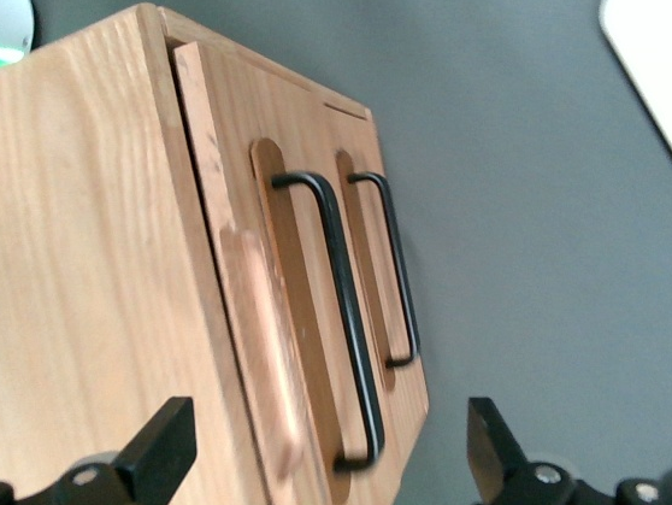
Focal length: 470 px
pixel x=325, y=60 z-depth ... 51 centimetres
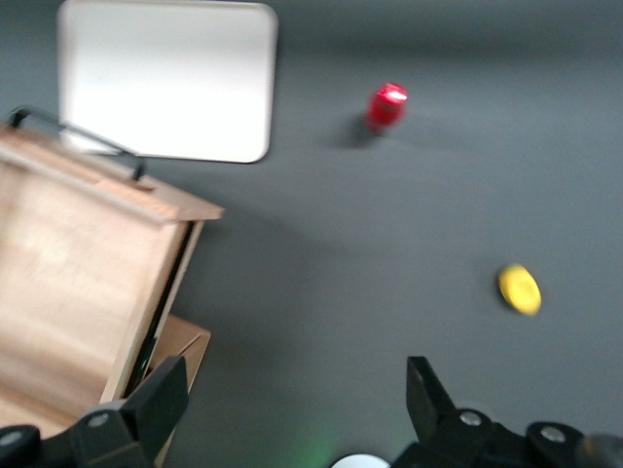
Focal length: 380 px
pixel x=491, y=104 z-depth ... 64 centimetres
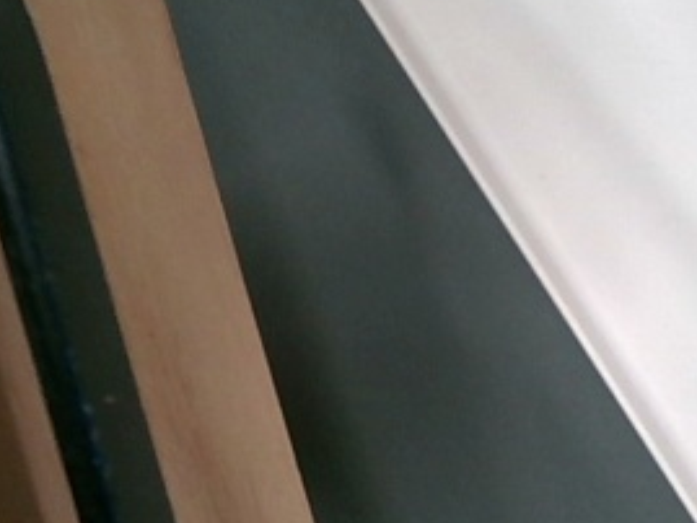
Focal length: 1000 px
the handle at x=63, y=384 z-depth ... 13 centimetres
